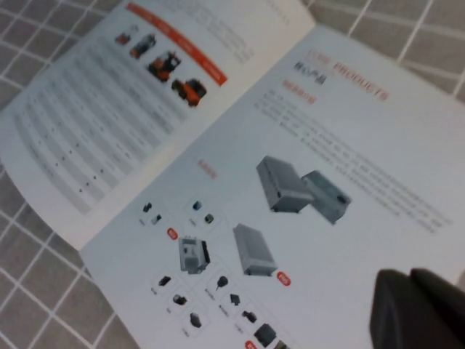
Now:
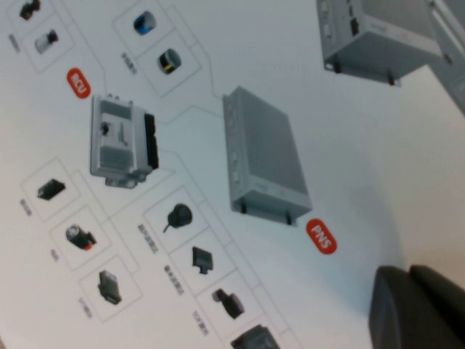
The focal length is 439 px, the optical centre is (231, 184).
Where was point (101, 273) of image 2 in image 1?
[191, 314]
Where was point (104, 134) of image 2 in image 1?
[185, 252]
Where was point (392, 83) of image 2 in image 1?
[297, 212]
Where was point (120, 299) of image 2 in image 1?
[201, 325]
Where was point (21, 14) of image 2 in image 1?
[143, 210]
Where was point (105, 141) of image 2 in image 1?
[186, 255]
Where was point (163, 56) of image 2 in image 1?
[206, 217]
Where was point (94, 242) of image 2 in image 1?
[186, 301]
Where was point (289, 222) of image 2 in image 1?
[269, 275]
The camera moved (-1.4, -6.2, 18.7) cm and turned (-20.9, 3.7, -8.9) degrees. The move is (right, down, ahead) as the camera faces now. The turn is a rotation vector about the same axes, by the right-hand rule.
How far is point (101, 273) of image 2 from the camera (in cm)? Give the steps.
Same point in image 1: (191, 314)
Lens distortion: small
Without the rotation = (191, 314) rotated by (20.9, -3.7, 8.9) degrees = (157, 141)
Shift in y = 141 - 273 = -132 px
Pixels from centre = 141 - 184 = -43 px
Depth = (focal length * move down - pixels from centre * move ahead) / shift = (439 * (-6.2) - (-43) * 18.7) / (-132) = (-2721.8 - (-804.1)) / (-132) = -1917.7 / (-132) = 14.5 cm
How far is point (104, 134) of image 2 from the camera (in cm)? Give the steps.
Same point in image 1: (185, 252)
Lens distortion: small
Without the rotation = (185, 252) rotated by (20.9, -3.7, 8.9) degrees = (158, 80)
Shift in x = 158 - 104 = 54 px
Pixels from centre = 158 - 231 = -73 px
Depth = (focal length * move right - pixels from centre * move ahead) / shift = (439 * (-1.4) - (-73) * 18.7) / 54 = (-614.6 - (-1365.1)) / 54 = 750.5 / 54 = 13.9 cm
